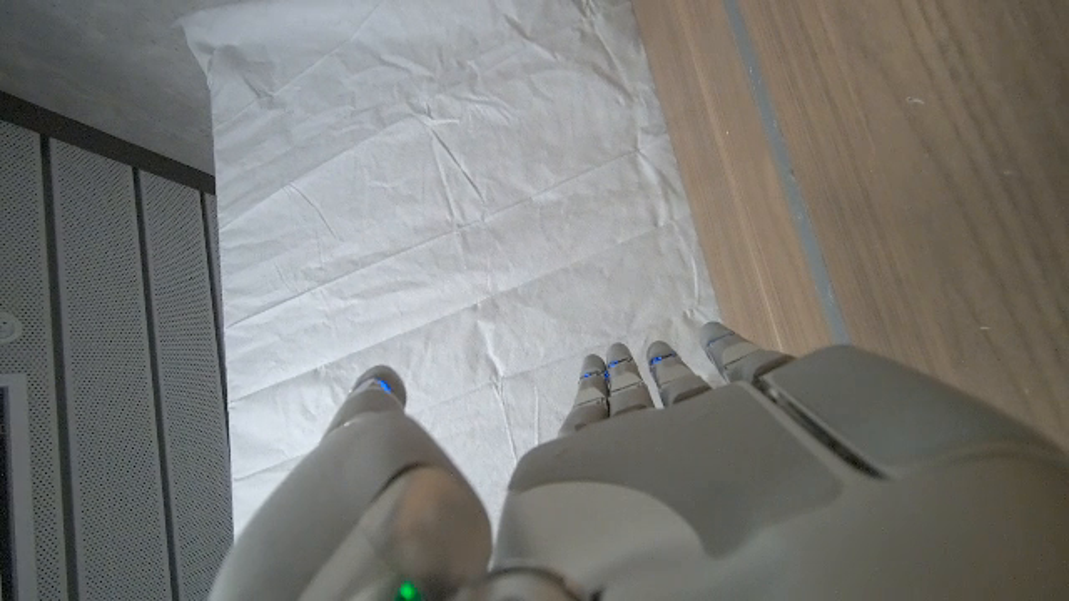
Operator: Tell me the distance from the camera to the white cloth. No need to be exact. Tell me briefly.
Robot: Depth: 584 mm.
